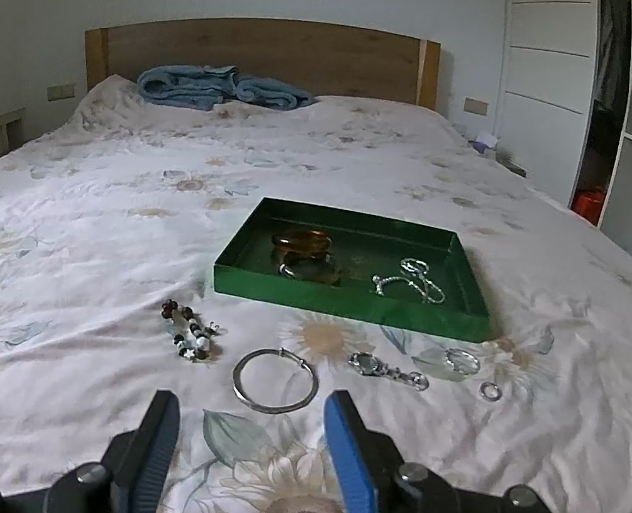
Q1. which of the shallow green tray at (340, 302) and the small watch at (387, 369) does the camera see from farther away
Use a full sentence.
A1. Between the shallow green tray at (340, 302) and the small watch at (387, 369), the one lying at greater depth is the shallow green tray.

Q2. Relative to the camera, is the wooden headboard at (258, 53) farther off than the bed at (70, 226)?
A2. Yes

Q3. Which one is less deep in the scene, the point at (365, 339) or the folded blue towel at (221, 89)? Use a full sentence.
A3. Depth-wise, of the point at (365, 339) and the folded blue towel at (221, 89), the nearer is the point at (365, 339).

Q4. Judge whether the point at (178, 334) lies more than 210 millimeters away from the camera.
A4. Yes

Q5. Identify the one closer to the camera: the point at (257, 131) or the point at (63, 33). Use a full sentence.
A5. Checking the point at (257, 131) against the point at (63, 33), the one with less depth is the point at (257, 131).

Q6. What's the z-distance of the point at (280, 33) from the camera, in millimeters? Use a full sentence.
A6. The point at (280, 33) is at a depth of 1683 millimeters.

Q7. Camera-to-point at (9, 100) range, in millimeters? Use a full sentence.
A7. Along the camera's viewing axis, the point at (9, 100) is 1457 millimeters out.

